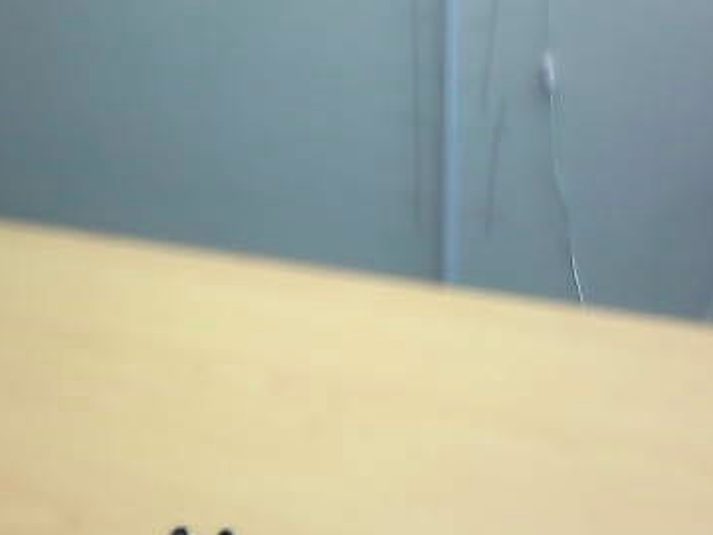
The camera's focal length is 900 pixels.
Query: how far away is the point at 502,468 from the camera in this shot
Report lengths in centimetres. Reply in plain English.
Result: 60.4 cm or so.
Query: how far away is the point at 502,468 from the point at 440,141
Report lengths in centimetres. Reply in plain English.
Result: Straight line: 104.8 cm.
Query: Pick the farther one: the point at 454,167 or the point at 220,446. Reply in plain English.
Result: The farther one is the point at 454,167.
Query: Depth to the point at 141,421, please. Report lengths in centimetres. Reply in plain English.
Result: Roughly 65.4 cm from the viewpoint.
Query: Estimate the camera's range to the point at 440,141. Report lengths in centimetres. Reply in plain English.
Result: Roughly 158.9 cm.
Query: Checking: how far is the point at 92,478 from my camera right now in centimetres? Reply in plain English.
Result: Close to 59.2 cm.
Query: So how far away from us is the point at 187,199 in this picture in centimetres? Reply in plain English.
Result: I'd estimate 172.4 cm.
